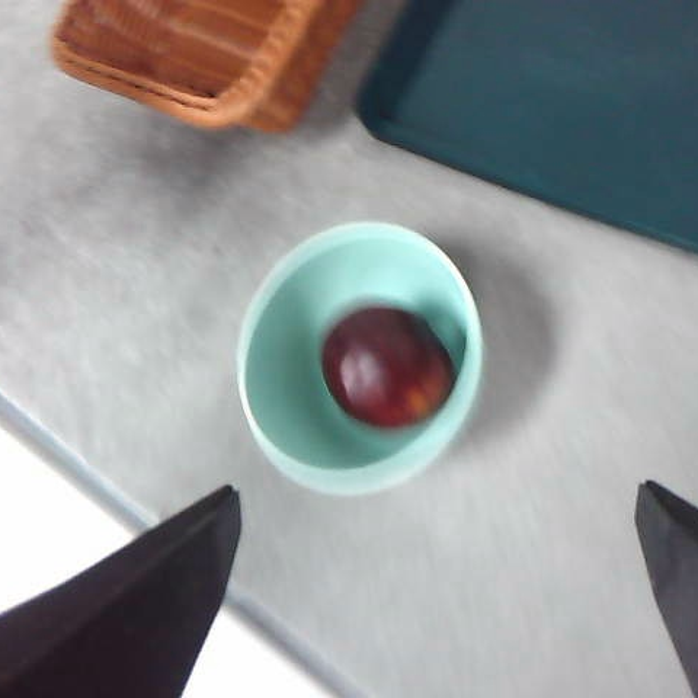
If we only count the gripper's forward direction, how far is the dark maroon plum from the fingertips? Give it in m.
Roughly 0.160m ahead of the tips.

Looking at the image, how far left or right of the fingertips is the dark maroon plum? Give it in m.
0.022m to the left.

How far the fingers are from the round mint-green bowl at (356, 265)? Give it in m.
I'd put it at 0.227m.

